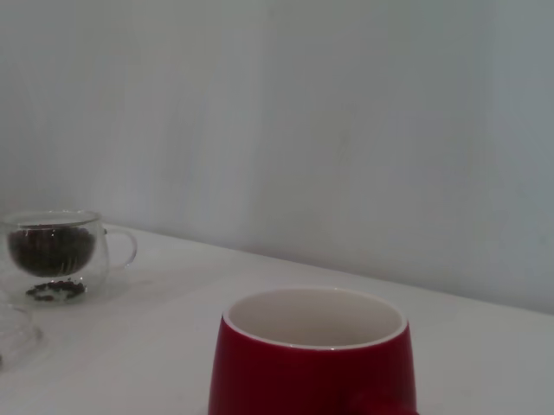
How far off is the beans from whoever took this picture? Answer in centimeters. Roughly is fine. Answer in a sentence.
In this image, the depth of the beans is roughly 46 centimeters.
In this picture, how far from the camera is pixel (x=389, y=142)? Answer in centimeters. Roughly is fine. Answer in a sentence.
By my estimate, pixel (x=389, y=142) is 53 centimeters from the camera.
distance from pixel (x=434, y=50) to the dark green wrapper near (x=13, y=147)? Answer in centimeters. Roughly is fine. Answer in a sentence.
I can't tell, because I don't see any dark green wrapper.
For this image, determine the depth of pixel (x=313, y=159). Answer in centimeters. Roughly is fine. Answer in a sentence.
Pixel (x=313, y=159) appears at a camera distance of 59 centimeters.
